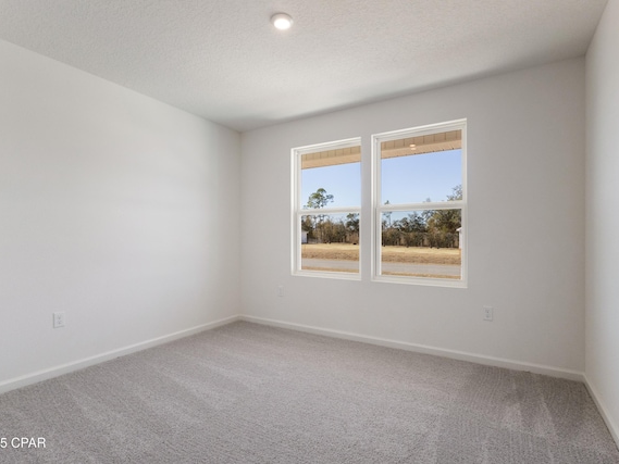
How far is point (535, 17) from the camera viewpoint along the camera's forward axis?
6.82 feet

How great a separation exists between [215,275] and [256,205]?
103 centimetres

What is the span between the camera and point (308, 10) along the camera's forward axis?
2.04m

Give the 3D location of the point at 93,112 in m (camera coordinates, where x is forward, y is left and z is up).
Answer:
(2.93, 1.92, 1.06)

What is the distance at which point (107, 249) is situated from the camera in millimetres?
3036

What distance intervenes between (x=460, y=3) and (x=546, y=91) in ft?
3.97

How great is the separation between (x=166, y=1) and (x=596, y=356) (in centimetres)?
360

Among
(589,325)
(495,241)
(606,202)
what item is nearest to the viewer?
(606,202)

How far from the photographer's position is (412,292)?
322cm

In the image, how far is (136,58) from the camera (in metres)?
2.62

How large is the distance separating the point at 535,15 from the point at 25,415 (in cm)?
410

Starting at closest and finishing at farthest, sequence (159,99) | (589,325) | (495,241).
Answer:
(589,325) → (495,241) → (159,99)

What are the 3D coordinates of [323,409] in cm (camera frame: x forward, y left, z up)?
(215, -9, -117)

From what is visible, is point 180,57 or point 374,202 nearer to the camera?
point 180,57

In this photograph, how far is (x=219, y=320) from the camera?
4.14 meters

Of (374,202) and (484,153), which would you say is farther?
(374,202)

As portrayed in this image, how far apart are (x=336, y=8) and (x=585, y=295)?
2.73 metres

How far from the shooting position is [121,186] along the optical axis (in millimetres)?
3164

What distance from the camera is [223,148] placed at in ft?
14.0

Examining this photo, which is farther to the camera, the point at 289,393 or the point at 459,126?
the point at 459,126

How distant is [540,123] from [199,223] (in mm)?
3548

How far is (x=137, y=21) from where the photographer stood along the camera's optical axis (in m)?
2.17

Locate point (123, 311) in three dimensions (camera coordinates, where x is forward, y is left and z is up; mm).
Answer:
(3156, 1779, -760)
